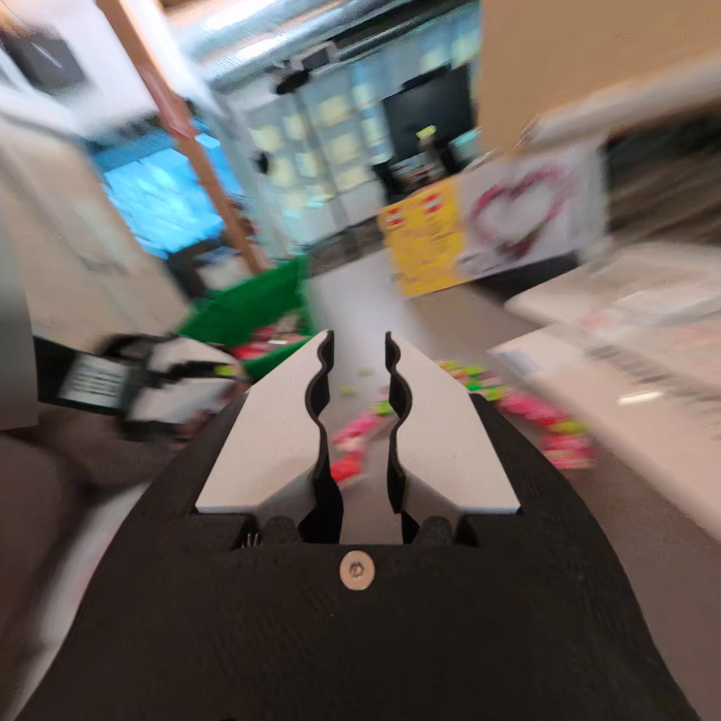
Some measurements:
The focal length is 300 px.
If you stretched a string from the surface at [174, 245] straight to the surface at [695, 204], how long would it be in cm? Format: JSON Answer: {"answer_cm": 559.8}
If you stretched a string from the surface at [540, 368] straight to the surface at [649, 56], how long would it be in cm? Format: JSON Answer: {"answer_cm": 22.4}
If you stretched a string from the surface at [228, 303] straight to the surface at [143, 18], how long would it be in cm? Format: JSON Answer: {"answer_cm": 408.5}
